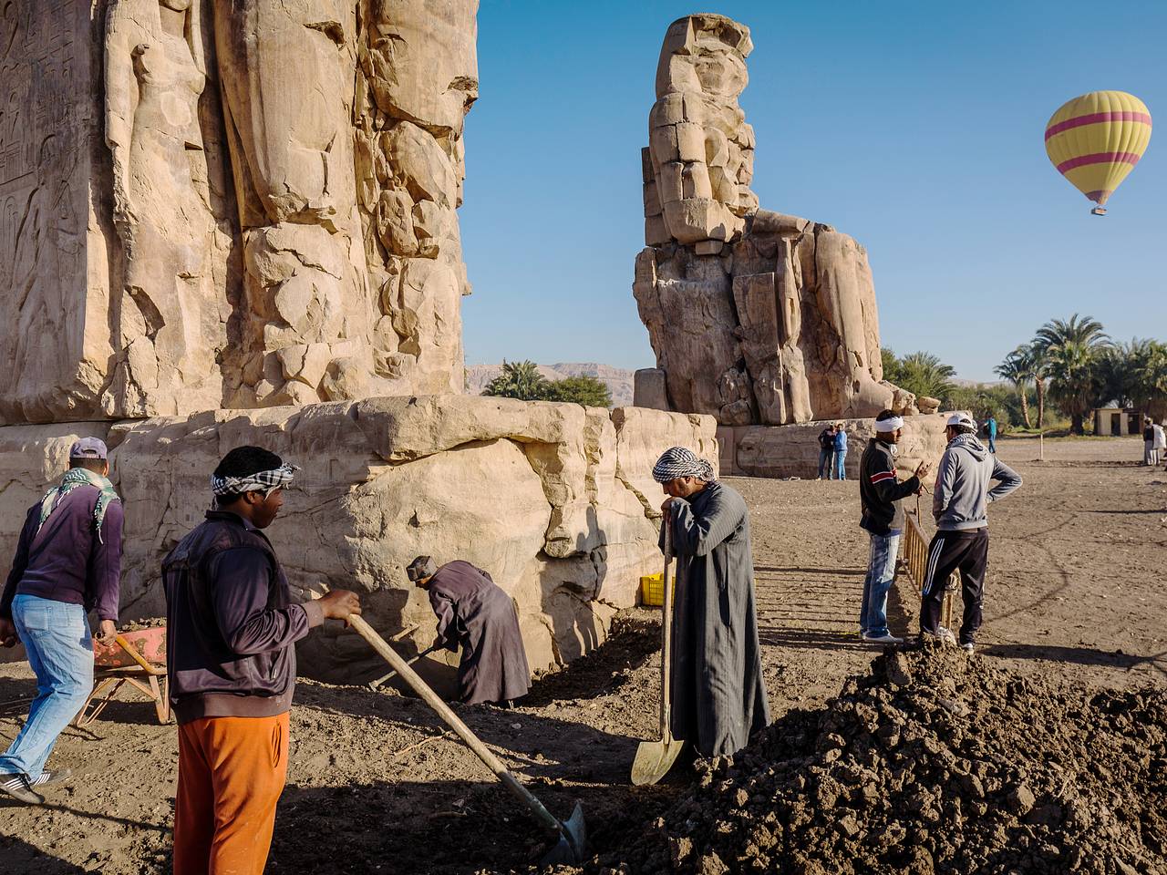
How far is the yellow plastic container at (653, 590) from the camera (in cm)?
619.1
